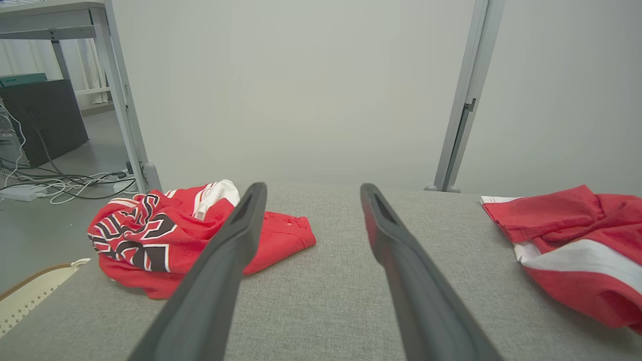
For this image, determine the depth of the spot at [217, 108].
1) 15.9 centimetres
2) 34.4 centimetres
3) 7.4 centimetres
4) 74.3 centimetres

4

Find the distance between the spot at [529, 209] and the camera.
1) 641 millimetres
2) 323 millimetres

2

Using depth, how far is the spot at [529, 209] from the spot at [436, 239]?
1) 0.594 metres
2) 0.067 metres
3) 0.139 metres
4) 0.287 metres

3

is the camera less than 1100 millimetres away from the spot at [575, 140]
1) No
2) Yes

2

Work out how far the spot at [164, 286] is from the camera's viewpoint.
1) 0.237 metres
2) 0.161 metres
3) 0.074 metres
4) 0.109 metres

1

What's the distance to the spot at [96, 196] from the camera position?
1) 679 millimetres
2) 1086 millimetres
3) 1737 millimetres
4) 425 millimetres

2

